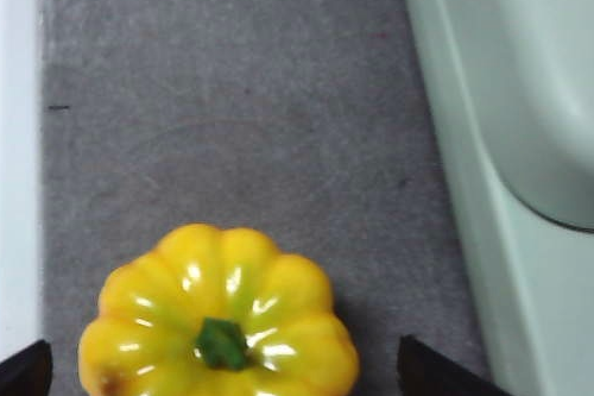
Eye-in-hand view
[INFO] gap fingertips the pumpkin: 0.003 meters
